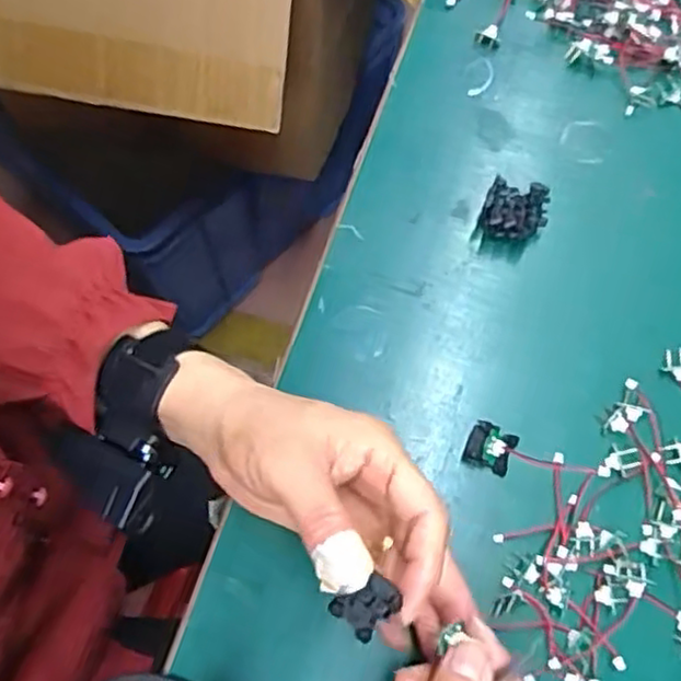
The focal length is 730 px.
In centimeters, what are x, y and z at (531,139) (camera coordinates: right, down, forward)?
(10.9, -11.5, 41.5)

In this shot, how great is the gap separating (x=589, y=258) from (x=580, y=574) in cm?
16.4

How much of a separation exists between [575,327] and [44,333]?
0.267 meters

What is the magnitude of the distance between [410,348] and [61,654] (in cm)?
28.9

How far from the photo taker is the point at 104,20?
518mm

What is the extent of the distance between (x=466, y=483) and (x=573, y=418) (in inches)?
2.47

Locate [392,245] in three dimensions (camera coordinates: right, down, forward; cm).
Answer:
(2.8, -5.2, 39.7)

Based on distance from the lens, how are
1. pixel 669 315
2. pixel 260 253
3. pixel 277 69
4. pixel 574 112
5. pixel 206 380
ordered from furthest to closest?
pixel 260 253 > pixel 277 69 > pixel 574 112 > pixel 669 315 > pixel 206 380

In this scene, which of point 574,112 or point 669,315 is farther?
point 574,112

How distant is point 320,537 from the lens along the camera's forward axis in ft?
0.900

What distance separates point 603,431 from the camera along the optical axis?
0.361m

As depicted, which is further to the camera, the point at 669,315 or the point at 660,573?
the point at 669,315

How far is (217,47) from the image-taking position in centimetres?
52.0

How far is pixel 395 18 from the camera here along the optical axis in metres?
0.940

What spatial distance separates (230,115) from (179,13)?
7.7 centimetres

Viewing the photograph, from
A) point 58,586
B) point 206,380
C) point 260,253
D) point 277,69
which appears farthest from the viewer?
point 260,253

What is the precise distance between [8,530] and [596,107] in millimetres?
387

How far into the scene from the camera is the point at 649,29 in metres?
0.425

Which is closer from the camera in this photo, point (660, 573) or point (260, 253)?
point (660, 573)

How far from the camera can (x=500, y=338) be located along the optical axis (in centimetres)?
38.0

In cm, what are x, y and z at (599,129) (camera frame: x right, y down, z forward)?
(14.9, -12.1, 41.7)

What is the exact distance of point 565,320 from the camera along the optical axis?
381 millimetres

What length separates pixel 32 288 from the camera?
34.8cm
